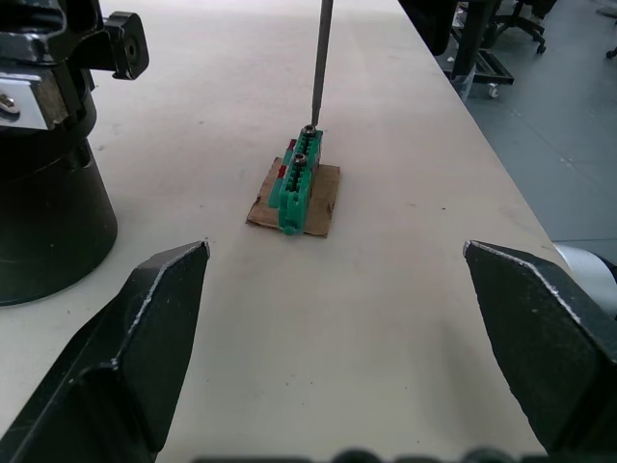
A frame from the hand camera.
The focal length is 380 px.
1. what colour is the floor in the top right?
The floor is blue-grey.
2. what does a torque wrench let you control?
How tightly a fastener is turned
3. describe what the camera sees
Two dark gripper fingers frame a pale tabletop where a small green part sits on a flat brown piece with a thin metal rod standing up at its far end, and a black cylindrical object stands on the left.
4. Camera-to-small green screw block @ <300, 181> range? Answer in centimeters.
roughly 12.3 centimeters
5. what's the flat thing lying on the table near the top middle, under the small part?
It's a piece of brown cardboard.
